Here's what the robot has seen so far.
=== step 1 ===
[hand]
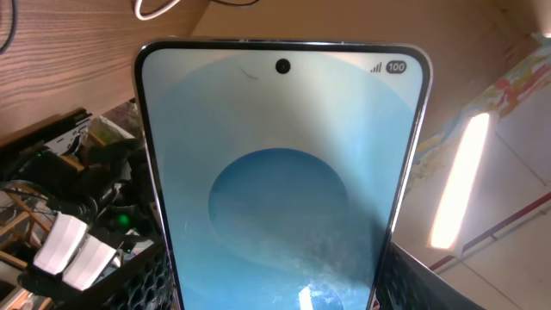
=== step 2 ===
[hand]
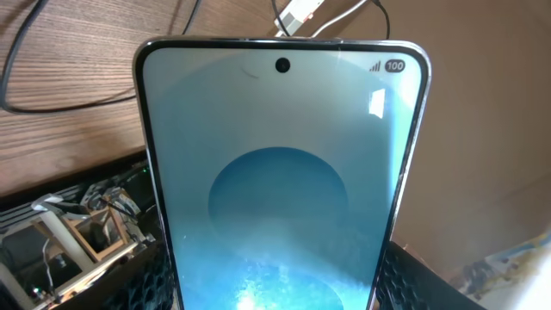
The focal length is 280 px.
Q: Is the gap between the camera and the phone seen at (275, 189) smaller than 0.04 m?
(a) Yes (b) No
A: (b)
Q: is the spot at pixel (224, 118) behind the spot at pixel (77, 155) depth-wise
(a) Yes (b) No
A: (b)
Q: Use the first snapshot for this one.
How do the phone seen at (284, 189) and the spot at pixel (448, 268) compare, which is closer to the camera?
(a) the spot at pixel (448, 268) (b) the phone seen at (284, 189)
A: (b)
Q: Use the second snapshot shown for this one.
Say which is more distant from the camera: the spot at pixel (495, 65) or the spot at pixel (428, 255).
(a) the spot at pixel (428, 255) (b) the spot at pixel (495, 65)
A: (a)
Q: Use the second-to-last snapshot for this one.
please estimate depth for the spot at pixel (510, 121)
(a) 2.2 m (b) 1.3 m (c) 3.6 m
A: (a)
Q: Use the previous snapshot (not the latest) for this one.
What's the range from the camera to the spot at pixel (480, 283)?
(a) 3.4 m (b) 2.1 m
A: (b)
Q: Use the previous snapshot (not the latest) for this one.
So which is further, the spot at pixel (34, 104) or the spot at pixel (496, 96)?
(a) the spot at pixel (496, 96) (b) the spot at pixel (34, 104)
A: (a)
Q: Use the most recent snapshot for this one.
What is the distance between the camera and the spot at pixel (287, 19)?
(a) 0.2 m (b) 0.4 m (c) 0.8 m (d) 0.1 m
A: (b)
